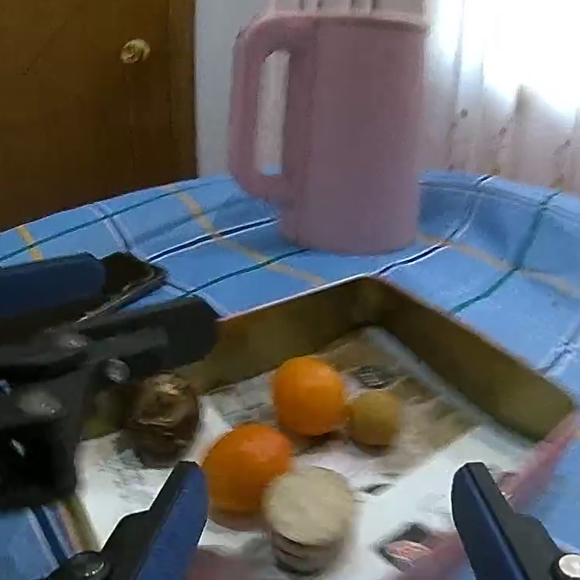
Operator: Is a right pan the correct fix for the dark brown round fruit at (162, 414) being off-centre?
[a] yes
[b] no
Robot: b
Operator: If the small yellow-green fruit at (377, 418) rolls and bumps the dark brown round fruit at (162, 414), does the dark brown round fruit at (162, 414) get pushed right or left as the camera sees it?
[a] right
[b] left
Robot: b
